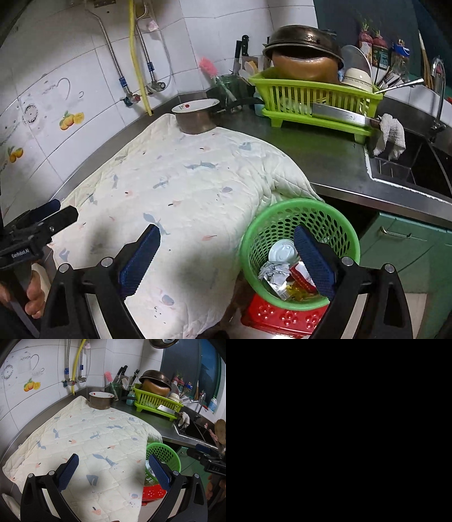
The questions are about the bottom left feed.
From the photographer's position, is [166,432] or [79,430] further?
[166,432]

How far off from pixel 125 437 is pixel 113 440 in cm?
6.3

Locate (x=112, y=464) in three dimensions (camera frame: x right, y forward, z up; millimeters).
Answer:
(-5, 303, -128)

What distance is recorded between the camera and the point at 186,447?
47.4 cm

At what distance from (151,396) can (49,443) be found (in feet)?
2.23

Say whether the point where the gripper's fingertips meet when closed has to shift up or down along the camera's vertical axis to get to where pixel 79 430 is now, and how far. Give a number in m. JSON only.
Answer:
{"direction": "up", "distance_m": 0.031}

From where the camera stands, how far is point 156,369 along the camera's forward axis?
24.33 inches

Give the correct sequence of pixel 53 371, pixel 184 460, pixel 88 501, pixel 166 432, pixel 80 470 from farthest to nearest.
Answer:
1. pixel 184 460
2. pixel 166 432
3. pixel 53 371
4. pixel 80 470
5. pixel 88 501

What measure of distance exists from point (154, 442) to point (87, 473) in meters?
0.42

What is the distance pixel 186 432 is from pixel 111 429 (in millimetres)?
666

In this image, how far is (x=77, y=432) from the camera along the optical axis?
0.41 m

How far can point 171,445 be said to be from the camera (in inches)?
20.15

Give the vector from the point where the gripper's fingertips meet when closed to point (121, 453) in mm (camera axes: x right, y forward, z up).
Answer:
(30, 215, -60)

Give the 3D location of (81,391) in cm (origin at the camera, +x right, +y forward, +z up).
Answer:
(-26.0, 61.5, 30.8)

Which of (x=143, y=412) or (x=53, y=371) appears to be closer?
(x=53, y=371)

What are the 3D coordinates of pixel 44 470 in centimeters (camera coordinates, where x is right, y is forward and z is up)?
(-26.7, 22.5, -15.7)

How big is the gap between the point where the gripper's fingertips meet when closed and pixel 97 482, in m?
0.19

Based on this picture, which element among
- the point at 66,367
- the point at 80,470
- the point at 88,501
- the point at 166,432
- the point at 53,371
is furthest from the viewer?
the point at 166,432

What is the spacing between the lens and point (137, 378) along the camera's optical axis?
0.74 m

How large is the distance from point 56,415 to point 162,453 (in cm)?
71.7

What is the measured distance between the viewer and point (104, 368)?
56.4 centimetres

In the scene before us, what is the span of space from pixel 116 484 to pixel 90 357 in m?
0.83

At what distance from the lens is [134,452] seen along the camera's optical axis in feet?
1.16

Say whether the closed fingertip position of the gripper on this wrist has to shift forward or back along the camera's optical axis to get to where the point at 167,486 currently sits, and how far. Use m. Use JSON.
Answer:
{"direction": "back", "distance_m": 0.073}

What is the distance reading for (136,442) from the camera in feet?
1.31

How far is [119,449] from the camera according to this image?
358mm

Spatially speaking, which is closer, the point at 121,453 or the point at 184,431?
the point at 121,453
